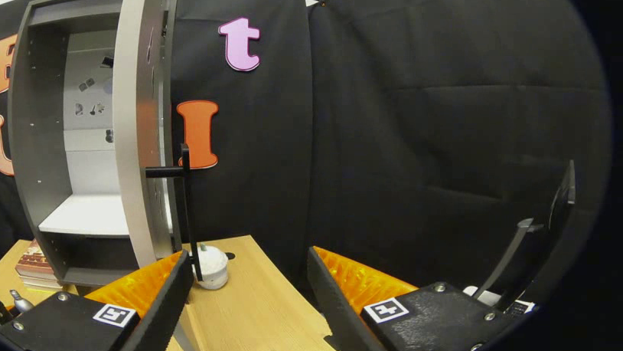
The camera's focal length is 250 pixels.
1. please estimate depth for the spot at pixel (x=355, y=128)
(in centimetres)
Its depth is about 99.9 cm.
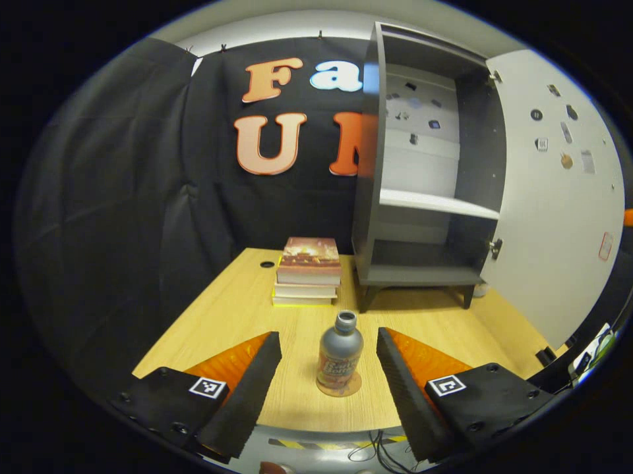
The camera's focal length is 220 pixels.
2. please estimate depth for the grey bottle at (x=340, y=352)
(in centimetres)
Its depth is about 24.2 cm.
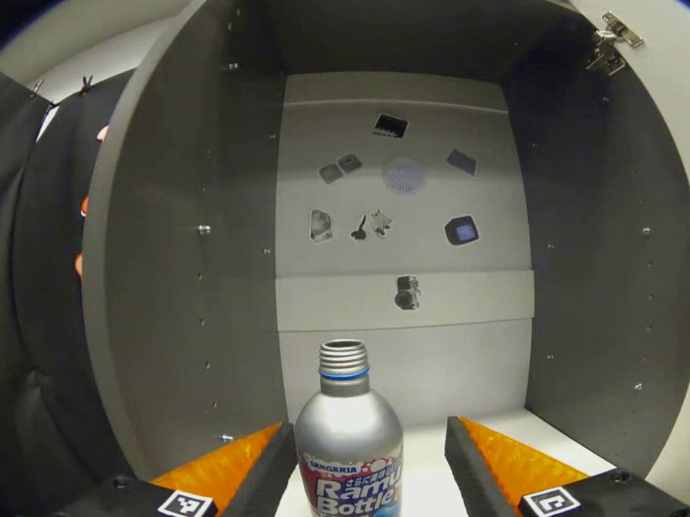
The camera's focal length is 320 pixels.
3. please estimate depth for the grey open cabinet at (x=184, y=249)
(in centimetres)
Its depth is about 18.6 cm.
